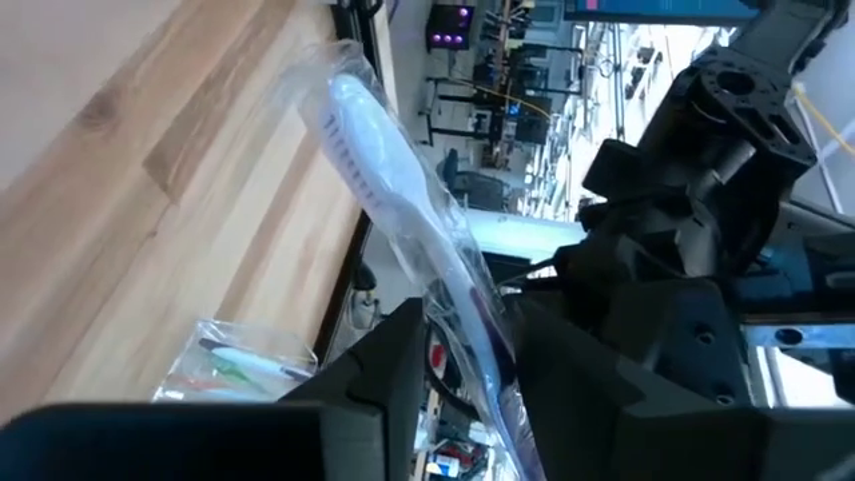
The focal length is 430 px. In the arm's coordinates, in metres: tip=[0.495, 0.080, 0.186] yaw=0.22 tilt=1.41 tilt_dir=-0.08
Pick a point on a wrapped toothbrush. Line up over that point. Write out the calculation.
Wrapped toothbrush: pixel (401, 229)
Where the gripper would land: left of the picture
Offset right in the picture ≈ 0.007 m
Offset up in the picture ≈ 0.020 m
Picture right, in the arm's axes = (cos(yaw), sin(yaw)) = (cos(0.22), sin(0.22)) = (0.976, 0.218)
Picture up, in the arm's axes = (-sin(yaw), cos(yaw)) = (-0.218, 0.976)
Move = offset right × picture right + offset up × picture up = 0.007 × (0.976, 0.218) + 0.020 × (-0.218, 0.976) = (0.002, 0.021) m
Goal = tip + move = (0.495, 0.080) + (0.002, 0.021) = (0.497, 0.101) m
Length of the move = √(0.002² + 0.021²) = 0.021 m
Already lined up (within 0.02 m)? 0.021 ≥ 0.02, so no
